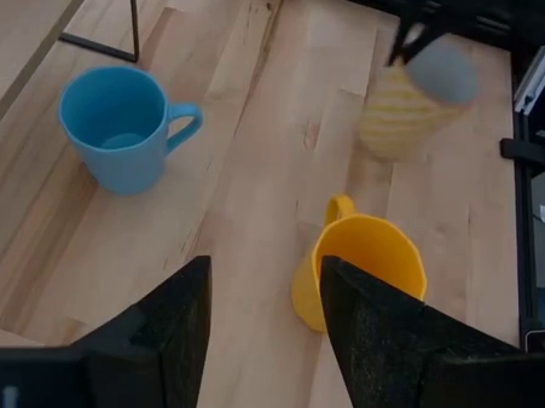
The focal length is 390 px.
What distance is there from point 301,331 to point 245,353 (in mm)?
56

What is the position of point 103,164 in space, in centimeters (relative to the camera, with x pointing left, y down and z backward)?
(14.1, -3.3, -31.4)

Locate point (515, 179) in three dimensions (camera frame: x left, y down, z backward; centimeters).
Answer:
(-29.1, -3.0, -49.7)

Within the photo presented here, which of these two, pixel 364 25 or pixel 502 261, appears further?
pixel 364 25

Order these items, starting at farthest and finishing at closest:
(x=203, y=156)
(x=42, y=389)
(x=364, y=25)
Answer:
1. (x=364, y=25)
2. (x=203, y=156)
3. (x=42, y=389)

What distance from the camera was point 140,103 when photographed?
1.158 feet

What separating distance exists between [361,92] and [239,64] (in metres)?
0.16

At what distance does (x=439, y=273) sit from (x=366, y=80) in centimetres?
25.3

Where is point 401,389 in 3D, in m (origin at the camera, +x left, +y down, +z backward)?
(-0.022, 0.032, -0.068)

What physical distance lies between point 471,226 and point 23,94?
0.51 m

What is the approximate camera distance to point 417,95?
1.254 feet

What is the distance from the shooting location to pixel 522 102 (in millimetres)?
545

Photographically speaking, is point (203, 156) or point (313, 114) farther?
point (313, 114)

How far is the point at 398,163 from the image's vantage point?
46.8 centimetres

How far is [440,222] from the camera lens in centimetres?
44.7

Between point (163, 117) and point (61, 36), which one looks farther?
point (61, 36)

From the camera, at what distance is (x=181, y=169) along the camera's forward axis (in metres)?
0.40

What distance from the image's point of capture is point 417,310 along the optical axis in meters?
0.08

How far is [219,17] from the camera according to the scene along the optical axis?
0.50 metres

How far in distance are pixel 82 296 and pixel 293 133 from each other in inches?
10.98

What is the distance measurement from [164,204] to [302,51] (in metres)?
0.28

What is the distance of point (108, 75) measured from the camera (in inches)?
12.82

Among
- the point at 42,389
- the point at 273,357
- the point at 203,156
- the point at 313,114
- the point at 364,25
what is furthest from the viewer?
the point at 364,25
